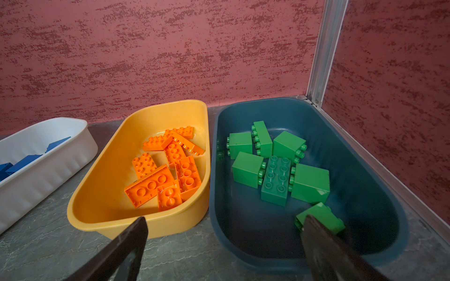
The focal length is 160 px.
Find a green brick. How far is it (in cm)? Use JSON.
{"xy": [249, 166], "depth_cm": 22.4}
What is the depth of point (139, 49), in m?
0.387
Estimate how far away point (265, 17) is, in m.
0.366
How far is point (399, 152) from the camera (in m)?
0.266
